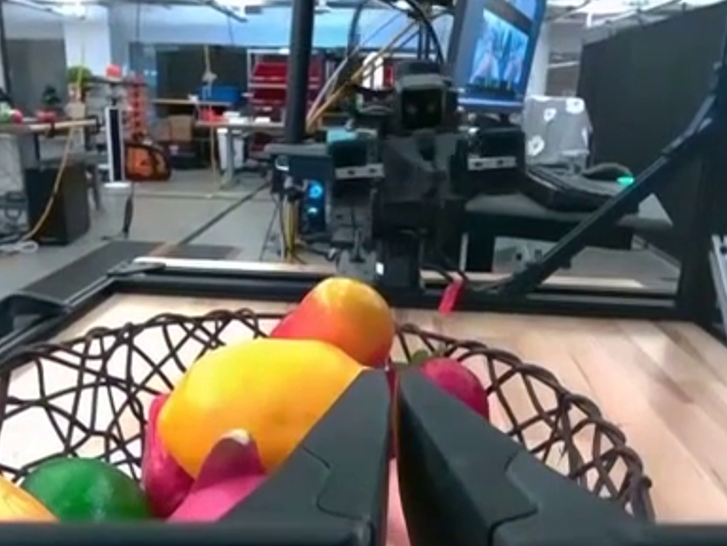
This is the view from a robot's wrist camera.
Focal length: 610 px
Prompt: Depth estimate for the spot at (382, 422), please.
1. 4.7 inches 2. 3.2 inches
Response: 2

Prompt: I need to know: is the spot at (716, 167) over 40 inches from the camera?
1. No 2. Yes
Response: 1

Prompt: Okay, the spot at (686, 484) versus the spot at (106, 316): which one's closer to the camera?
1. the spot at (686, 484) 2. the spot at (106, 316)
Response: 1

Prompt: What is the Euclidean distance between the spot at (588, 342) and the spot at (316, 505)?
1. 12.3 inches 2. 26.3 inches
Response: 2

